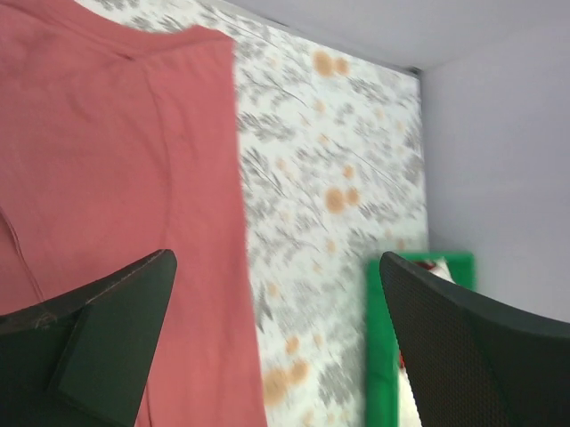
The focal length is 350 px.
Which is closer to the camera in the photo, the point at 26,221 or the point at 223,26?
the point at 26,221

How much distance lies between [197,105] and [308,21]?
0.212 metres

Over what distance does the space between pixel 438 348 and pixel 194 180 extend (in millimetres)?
329

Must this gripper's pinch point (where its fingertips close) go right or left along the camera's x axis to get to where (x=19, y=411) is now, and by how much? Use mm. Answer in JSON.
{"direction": "left", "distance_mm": 48}

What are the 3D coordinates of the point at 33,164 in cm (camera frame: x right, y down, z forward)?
(-21.0, -4.5, 29.7)

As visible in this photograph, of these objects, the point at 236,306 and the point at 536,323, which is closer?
the point at 536,323

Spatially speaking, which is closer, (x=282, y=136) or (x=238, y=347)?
(x=238, y=347)

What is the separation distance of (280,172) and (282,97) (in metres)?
0.102

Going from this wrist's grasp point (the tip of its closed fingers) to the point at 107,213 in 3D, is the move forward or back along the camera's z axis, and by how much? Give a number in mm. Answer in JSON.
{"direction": "forward", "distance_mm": 181}

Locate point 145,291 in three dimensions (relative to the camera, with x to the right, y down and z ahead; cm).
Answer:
(-4.6, 2.6, 12.0)

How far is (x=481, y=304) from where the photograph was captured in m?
0.088

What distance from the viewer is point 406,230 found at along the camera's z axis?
62.0cm

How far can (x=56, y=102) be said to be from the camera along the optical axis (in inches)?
12.16

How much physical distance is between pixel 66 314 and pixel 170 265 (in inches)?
2.76

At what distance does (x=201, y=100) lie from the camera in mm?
394

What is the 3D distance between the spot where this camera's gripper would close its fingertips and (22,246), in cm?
25.5

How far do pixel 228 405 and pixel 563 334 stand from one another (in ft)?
1.311

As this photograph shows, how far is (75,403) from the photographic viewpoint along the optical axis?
7.9 cm

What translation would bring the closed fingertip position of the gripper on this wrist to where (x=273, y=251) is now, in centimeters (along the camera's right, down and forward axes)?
(-0.4, 2.6, 29.6)

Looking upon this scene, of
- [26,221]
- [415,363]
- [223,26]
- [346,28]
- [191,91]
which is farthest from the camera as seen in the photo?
[346,28]

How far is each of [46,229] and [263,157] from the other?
246 mm

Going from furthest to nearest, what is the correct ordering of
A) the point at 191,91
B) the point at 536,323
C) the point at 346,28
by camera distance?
the point at 346,28 → the point at 191,91 → the point at 536,323

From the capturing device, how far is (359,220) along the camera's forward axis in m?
0.546

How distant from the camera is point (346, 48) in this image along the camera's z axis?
550 millimetres

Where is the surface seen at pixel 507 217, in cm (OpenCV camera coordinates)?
(39.4, 0.1, 59.3)

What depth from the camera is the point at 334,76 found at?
52.7cm

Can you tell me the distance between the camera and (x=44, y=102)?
0.304 meters
